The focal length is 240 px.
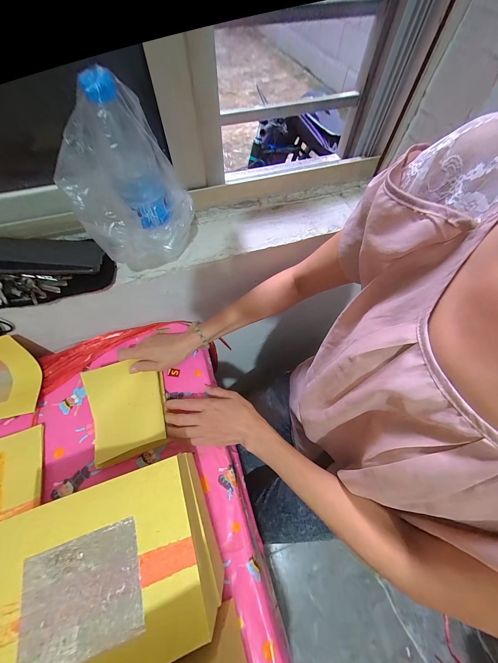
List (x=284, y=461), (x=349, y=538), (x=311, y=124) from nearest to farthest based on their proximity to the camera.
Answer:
(x=349, y=538), (x=284, y=461), (x=311, y=124)

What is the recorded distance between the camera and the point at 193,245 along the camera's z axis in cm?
43.8

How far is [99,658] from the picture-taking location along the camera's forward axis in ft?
0.683

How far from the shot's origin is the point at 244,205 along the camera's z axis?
18.06 inches

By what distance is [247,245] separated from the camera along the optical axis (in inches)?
17.36

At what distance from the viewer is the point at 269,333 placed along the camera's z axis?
77.9 centimetres

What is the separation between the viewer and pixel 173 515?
0.843 feet

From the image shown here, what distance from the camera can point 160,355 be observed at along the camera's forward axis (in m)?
0.408

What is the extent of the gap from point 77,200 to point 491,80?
549 mm

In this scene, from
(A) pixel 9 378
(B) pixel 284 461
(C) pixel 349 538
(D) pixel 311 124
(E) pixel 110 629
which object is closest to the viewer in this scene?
(E) pixel 110 629

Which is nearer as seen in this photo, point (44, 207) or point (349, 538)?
point (349, 538)

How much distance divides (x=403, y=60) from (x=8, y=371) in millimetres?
846

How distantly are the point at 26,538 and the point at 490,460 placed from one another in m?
0.416

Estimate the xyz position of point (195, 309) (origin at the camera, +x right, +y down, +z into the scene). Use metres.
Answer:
(-0.118, -0.048, 0.526)

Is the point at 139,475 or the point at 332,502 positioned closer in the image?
the point at 139,475

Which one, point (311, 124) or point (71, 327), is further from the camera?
point (311, 124)

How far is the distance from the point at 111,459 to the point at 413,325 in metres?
0.438

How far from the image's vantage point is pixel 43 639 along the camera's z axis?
212mm

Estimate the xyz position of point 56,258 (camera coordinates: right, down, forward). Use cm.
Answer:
(-34.7, -13.1, 43.3)

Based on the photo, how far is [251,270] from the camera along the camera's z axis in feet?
1.540

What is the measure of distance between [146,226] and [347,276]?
0.988ft

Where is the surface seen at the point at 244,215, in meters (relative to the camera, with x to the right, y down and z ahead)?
(-0.010, -0.232, 0.478)

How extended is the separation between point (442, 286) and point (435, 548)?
0.797ft
